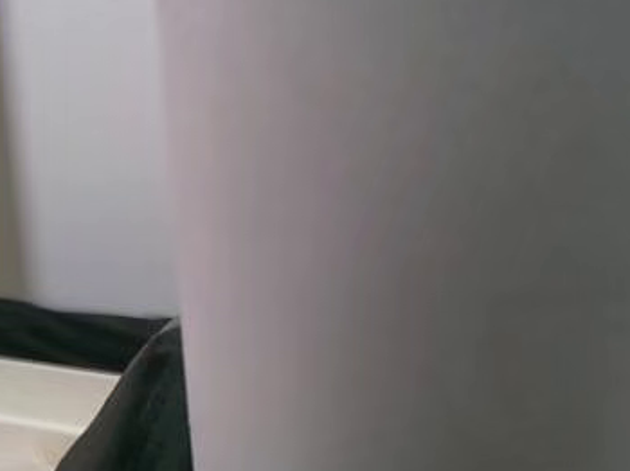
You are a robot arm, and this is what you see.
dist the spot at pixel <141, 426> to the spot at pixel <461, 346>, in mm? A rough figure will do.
32 millimetres.
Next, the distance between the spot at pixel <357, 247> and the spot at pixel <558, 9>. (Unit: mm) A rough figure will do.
19 millimetres.
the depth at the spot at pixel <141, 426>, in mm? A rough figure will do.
65 millimetres.
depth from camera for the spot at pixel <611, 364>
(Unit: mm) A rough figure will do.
51 millimetres.
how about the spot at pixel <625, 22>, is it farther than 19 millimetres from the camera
Yes.
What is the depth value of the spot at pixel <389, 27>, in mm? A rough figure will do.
43 millimetres.
